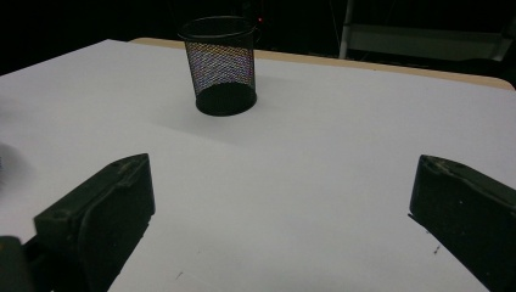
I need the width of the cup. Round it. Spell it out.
three inches

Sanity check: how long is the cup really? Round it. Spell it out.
five inches

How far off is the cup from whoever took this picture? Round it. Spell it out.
twelve inches

